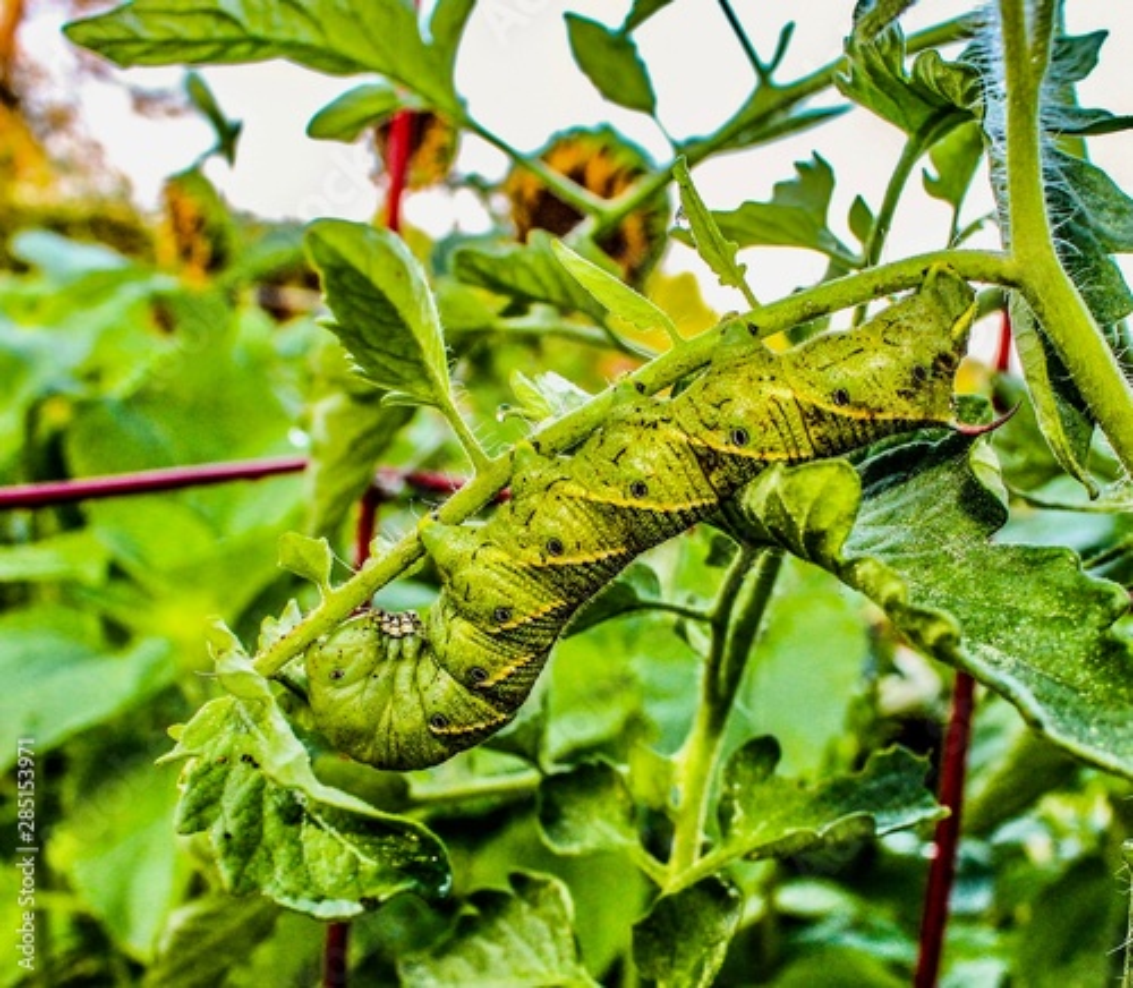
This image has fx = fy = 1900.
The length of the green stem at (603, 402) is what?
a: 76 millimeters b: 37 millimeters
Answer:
a
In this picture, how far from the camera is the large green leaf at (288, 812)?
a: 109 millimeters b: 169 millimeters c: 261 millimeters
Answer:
b
